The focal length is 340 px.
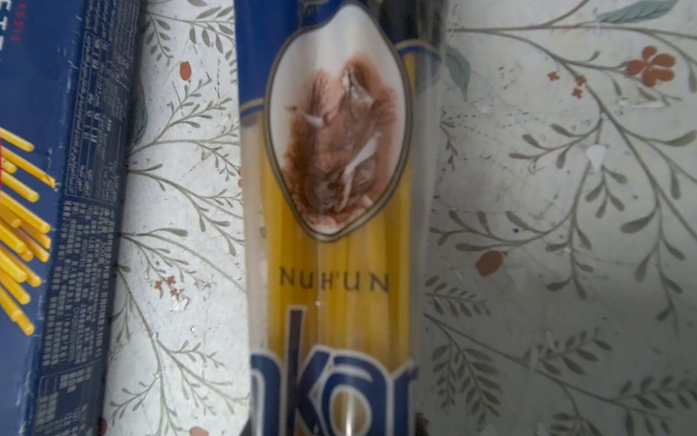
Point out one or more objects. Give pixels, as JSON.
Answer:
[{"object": "blue-and-clear spaghetti bag", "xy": [336, 230]}]

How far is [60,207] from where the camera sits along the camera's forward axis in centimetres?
12.1

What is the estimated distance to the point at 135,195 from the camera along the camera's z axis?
153 mm

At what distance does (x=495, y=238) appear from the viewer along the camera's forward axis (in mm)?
132

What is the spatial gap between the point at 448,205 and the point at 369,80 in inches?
2.87

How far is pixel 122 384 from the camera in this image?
0.142 m

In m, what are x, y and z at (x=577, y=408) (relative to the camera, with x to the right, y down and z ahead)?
(0.079, 0.061, 0.121)

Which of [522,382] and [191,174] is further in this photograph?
[191,174]

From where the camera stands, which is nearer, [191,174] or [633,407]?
[633,407]

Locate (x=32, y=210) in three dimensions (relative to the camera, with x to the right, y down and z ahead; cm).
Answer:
(-11.6, -0.2, 12.0)

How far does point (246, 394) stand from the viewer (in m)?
0.136

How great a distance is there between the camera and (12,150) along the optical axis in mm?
120

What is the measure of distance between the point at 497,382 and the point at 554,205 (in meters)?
0.065

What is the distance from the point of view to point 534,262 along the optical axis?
129 mm

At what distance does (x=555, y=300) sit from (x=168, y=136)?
0.174 metres

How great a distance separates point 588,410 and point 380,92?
12.4 cm

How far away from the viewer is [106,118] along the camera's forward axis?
13.8 centimetres
